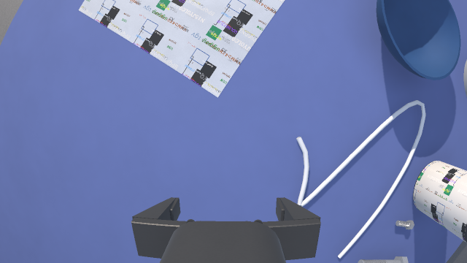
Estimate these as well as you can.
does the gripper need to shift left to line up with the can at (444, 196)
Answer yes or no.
no

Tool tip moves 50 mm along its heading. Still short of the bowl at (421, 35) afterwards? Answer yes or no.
yes

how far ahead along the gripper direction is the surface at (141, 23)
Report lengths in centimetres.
8.3

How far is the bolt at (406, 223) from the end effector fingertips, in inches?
10.3

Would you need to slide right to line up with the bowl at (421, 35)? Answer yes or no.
yes

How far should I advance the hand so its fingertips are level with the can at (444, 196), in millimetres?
22

